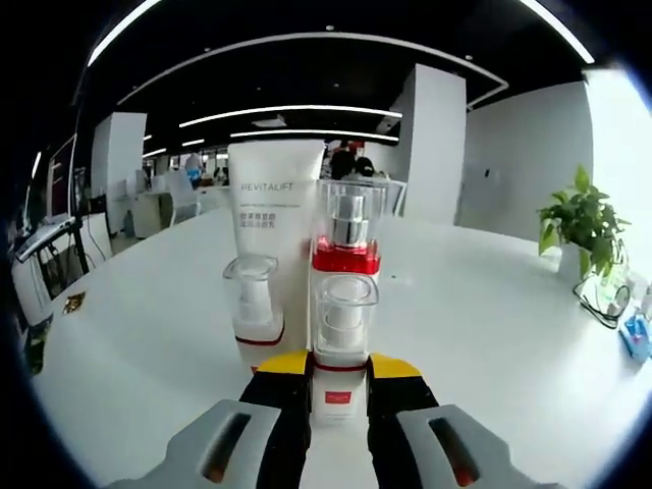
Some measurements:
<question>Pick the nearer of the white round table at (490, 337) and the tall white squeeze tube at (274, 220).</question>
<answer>the tall white squeeze tube</answer>
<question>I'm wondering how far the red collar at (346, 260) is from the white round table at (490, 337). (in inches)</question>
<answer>around 10.0 inches</answer>
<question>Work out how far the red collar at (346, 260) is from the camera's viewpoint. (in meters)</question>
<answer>around 0.109 meters</answer>
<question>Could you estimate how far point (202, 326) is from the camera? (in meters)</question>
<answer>around 0.209 meters</answer>
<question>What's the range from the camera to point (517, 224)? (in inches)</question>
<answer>around 73.2 inches</answer>
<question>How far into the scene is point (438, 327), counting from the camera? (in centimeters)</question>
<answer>around 24.7 centimeters</answer>
